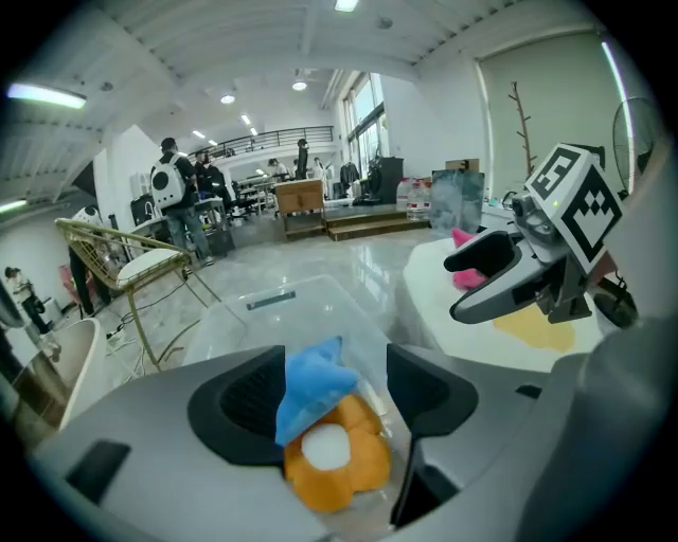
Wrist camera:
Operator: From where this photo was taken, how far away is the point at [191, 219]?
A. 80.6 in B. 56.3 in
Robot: B
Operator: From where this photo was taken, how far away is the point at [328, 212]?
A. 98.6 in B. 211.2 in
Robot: A
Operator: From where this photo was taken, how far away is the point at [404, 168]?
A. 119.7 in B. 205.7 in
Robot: A
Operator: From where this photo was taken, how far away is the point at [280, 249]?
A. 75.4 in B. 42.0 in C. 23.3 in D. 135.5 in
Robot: A
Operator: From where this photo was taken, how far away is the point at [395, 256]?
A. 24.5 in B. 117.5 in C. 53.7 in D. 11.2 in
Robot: C
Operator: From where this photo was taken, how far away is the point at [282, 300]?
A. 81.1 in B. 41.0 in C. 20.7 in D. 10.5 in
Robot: C
